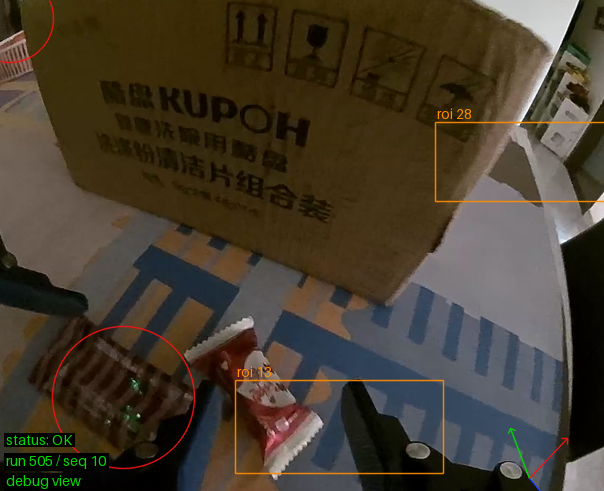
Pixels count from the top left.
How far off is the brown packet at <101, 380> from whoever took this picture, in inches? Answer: 4.7
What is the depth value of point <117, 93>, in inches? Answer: 4.9
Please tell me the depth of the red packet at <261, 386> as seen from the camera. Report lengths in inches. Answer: 4.8
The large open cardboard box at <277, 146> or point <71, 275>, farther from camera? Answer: point <71, 275>
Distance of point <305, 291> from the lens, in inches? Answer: 6.9
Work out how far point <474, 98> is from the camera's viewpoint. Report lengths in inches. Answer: 3.1
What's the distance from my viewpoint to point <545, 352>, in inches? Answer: 6.9
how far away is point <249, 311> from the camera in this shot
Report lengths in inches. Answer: 6.4
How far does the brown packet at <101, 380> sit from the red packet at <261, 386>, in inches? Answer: 3.0
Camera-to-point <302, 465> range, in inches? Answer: 4.7
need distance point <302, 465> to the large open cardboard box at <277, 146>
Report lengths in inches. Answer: 5.2
